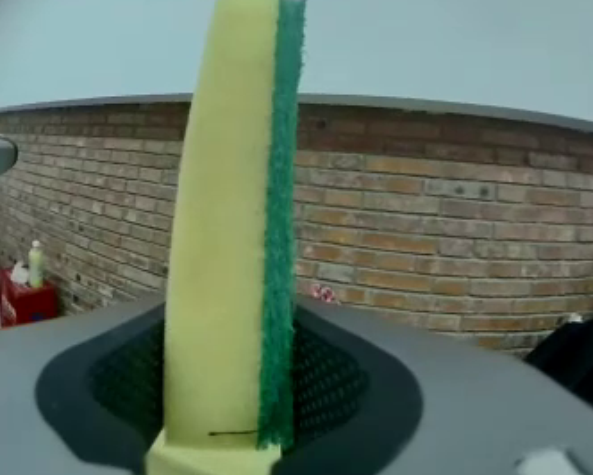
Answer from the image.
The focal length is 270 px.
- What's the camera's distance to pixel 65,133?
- 967 millimetres
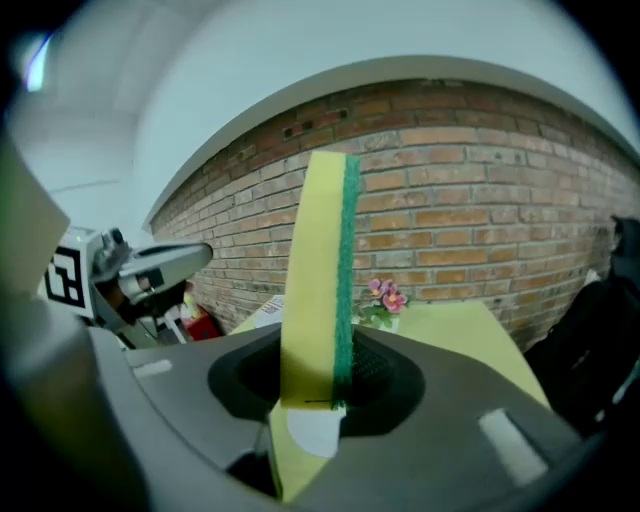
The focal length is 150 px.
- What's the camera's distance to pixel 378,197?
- 402 millimetres
